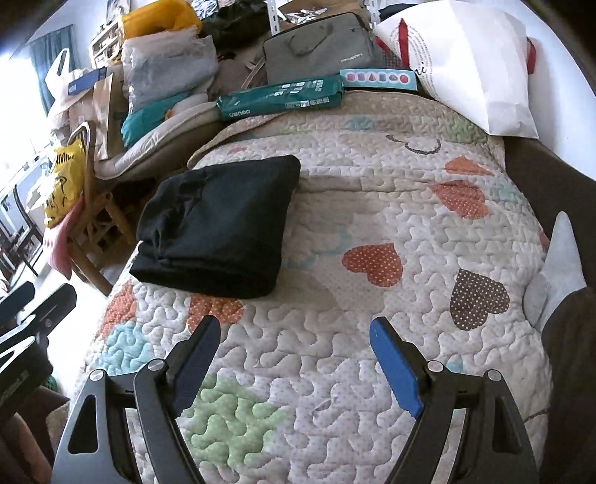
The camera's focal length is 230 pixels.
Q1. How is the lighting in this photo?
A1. Bright daylight comes from the left and washes out the window area, while the quilt is clearly lit.

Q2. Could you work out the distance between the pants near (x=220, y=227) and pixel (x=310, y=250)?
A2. around 102 mm

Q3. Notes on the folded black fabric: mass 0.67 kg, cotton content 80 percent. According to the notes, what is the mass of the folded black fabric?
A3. The notes give its mass as 0.67 kg.

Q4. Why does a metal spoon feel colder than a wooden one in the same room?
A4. Metal conducts heat away from your hand faster than wood does.

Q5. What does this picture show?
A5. Black gripper jaws reach over a quilt decorated with hearts, where a folded black garment lies in front of a clutter of bags and boxes.

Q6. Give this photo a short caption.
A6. Folded black cloth on a patterned quilt

